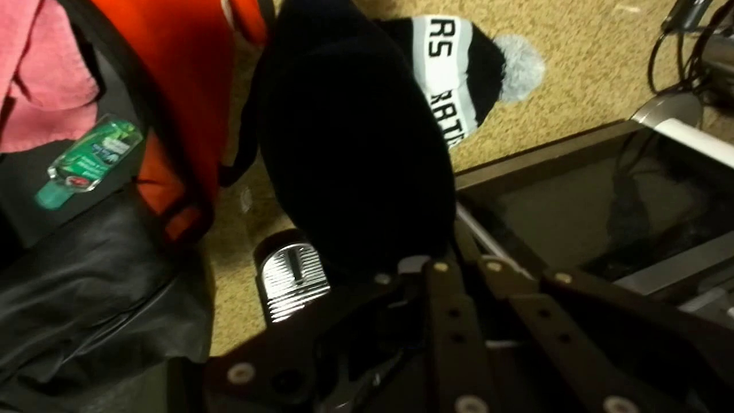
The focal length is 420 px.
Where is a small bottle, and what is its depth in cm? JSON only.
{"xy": [80, 168], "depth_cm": 39.7}
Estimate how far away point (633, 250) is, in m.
0.476
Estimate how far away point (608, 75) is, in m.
0.639
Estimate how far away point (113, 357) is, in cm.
39.7
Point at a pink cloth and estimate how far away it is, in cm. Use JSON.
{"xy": [49, 89], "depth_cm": 32.7}
